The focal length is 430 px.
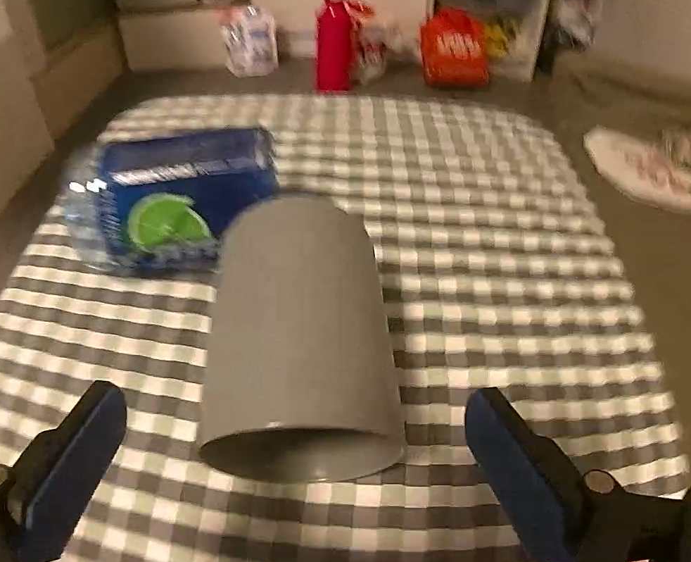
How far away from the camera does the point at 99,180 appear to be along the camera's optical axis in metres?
0.180

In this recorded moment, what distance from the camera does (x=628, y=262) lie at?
1.795ft

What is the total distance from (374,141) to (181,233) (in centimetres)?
17.9

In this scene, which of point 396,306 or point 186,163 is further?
point 396,306

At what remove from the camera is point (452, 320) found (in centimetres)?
22.0

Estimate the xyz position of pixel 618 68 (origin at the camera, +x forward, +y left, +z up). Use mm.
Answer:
(698, -590, 430)

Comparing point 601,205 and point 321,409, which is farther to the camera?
point 601,205

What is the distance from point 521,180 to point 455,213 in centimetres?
7.2

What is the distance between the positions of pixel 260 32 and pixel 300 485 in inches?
64.39

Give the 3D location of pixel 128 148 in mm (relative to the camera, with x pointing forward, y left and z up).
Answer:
(191, 108, 67)

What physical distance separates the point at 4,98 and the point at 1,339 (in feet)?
3.929

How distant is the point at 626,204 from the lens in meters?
0.630

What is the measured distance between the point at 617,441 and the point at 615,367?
43 mm

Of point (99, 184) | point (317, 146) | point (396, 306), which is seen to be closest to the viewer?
point (99, 184)

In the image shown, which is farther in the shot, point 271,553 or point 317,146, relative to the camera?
point 317,146

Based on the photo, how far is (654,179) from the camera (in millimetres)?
676

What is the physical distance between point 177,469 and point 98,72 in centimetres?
176.6

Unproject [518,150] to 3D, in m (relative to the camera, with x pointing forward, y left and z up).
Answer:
(0.324, -0.144, 0.104)

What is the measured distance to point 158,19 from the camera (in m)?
1.387

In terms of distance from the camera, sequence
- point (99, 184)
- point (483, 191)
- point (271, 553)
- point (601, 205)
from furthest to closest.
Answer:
point (601, 205)
point (483, 191)
point (99, 184)
point (271, 553)

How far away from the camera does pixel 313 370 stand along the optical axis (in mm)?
125

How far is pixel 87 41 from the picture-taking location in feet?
4.110

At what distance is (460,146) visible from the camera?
320 mm
